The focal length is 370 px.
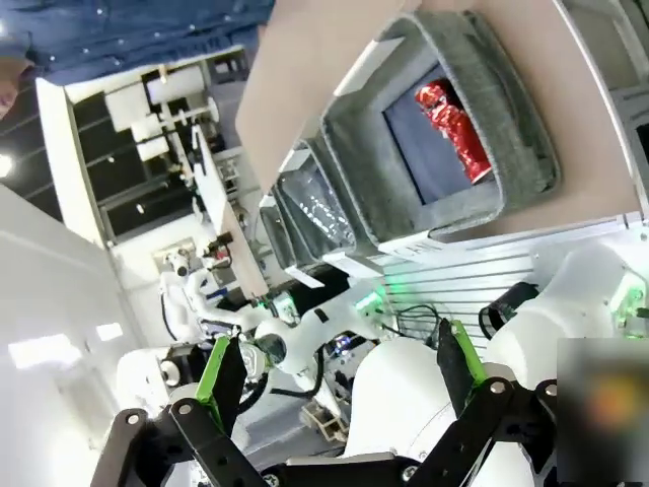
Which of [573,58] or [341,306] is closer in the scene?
[573,58]

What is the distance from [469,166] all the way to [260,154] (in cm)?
93.4

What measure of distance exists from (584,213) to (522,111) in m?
0.125

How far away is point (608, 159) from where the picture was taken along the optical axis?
0.271 meters

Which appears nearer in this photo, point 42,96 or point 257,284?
point 257,284

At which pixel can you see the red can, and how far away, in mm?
(451, 117), 383 mm

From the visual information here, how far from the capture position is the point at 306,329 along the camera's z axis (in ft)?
3.584

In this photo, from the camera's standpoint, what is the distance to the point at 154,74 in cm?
434.6

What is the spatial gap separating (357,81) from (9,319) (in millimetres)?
2773

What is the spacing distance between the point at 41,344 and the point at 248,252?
1879 millimetres

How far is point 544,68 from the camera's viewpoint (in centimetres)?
28.9

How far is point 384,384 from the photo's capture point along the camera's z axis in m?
0.370

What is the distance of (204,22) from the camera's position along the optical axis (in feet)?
2.450

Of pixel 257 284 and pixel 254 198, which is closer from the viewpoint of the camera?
pixel 257 284

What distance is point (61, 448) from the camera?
1715 millimetres

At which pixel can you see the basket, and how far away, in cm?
(527,132), 31.0 cm

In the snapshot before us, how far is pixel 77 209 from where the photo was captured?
4293 millimetres

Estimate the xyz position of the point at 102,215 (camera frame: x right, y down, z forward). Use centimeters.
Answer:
(-371.3, -59.5, 546.5)

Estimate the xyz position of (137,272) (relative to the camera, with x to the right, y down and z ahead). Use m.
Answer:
(-3.143, 0.361, 5.724)
